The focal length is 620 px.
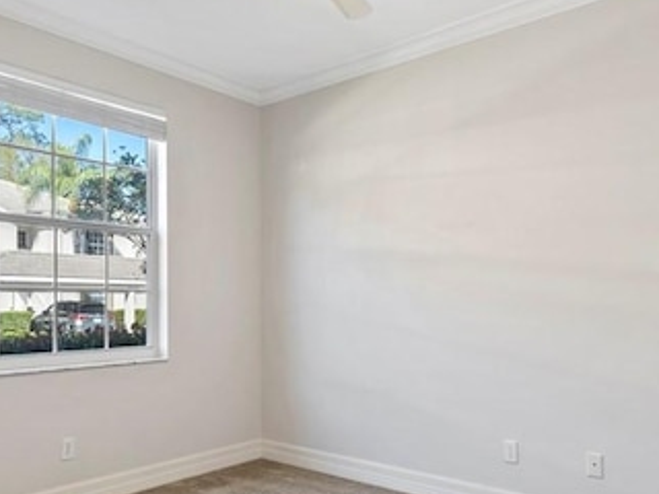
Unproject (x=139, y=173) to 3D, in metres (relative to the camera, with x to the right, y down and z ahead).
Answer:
(-1.20, -0.45, 3.94)

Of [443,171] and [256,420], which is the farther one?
[256,420]

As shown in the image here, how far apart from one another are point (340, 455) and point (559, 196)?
207cm

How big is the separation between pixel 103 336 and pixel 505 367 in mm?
2315

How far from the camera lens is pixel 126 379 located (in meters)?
3.61

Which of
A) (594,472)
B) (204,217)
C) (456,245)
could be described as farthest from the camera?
(204,217)

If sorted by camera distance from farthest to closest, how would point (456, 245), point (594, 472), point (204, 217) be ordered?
point (204, 217)
point (456, 245)
point (594, 472)

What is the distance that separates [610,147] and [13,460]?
333 centimetres

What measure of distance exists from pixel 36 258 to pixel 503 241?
2.52 metres

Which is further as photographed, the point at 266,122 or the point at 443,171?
the point at 266,122

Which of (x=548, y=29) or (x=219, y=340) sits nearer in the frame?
(x=548, y=29)

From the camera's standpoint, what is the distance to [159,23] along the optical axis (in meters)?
3.48

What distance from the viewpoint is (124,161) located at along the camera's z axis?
3.86 m

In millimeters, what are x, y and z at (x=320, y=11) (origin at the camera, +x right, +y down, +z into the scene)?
(-53, -1219, 3347)

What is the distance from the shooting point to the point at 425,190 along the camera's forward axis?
3.68 m

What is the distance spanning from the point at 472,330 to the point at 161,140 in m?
2.23

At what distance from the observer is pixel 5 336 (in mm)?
3220

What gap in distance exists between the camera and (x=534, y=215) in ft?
10.7

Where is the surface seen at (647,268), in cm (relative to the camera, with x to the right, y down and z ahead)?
(145, 11, 289)

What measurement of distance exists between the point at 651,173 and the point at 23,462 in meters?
3.37

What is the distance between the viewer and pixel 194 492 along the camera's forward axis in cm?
355

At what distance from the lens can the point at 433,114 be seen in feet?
12.1

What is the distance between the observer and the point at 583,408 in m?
3.01
